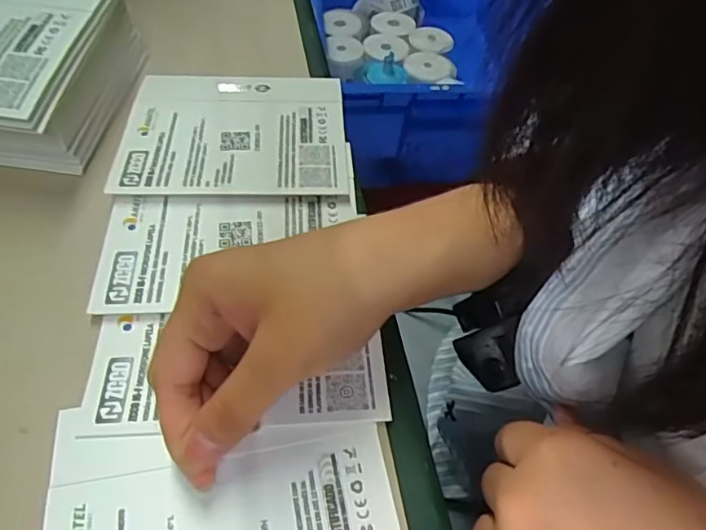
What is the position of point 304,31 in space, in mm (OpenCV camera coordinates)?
(-35, -167, 403)

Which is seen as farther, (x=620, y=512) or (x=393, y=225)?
(x=393, y=225)

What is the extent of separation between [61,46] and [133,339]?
0.151 m

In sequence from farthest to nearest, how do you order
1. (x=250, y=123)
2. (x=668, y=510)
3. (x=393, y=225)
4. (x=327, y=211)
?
1. (x=250, y=123)
2. (x=327, y=211)
3. (x=393, y=225)
4. (x=668, y=510)

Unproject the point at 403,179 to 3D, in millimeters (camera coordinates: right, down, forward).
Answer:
(63, -105, 692)

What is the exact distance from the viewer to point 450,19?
2.971 feet

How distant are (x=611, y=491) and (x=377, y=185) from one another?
21.84 inches

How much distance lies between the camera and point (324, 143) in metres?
0.310

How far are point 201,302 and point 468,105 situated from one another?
47.6 centimetres

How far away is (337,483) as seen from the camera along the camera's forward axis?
0.209 metres

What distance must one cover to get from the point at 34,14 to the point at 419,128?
15.31 inches

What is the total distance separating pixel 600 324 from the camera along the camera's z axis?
0.160 metres

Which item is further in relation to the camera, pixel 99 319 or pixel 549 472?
pixel 99 319

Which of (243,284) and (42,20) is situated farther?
(42,20)

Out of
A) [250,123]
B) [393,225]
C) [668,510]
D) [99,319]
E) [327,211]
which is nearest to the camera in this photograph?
[668,510]

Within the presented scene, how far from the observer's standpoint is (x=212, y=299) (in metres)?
0.185

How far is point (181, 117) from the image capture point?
32.1cm

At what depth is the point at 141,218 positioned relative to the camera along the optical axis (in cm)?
27.5

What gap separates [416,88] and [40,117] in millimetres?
392

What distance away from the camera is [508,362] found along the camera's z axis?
0.774 feet

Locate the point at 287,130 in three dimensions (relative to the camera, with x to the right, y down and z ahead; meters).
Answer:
(-0.037, -0.076, 0.316)

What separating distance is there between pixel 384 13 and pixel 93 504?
2.645 feet

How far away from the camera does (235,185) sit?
11.15 inches
